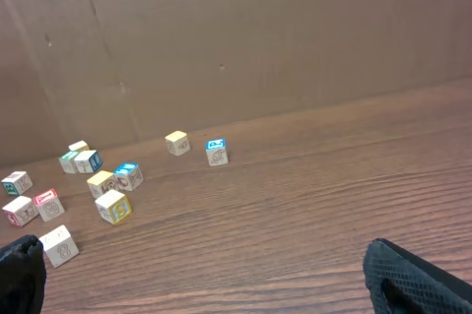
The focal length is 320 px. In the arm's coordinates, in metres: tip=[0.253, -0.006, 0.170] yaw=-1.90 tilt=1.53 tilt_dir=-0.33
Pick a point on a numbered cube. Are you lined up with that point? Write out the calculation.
Numbered cube: pixel (112, 205)
Going straight down, the gripper lands: below the picture
Gap right in the picture ≈ -0.163 m
Gap up in the picture ≈ 0.255 m
Picture right, in the arm's axes = (cos(yaw), sin(yaw)) = (cos(-1.90), sin(-1.90)) = (-0.323, -0.946)
Picture up, in the arm's axes = (-sin(yaw), cos(yaw)) = (0.946, -0.323)
Move = gap right · picture right + gap up · picture up = -0.163 · (-0.323, -0.946) + 0.255 · (0.946, -0.323) = (0.294, 0.072) m
Goal = tip + move = (0.253, -0.006) + (0.294, 0.072) = (0.547, 0.066) m
Length of the move = √(0.294² + 0.072²) = 0.303 m
Lined up (within 0.02 m)? 0.303 ≥ 0.02, so no
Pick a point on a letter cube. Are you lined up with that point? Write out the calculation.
Letter cube: pixel (47, 202)
Going straight down, the gripper lands: below the picture
Gap right in the picture ≈ -0.273 m
Gap up in the picture ≈ 0.291 m
Picture right, in the arm's axes = (cos(yaw), sin(yaw)) = (cos(-1.90), sin(-1.90)) = (-0.323, -0.946)
Picture up, in the arm's axes = (-sin(yaw), cos(yaw)) = (0.946, -0.323)
Move = gap right · picture right + gap up · picture up = -0.273 · (-0.323, -0.946) + 0.291 · (0.946, -0.323) = (0.363, 0.164) m
Goal = tip + move = (0.253, -0.006) + (0.363, 0.164) = (0.616, 0.158) m
Length of the move = √(0.363² + 0.164²) = 0.398 m
Lined up (within 0.02 m)? 0.398 ≥ 0.02, so no
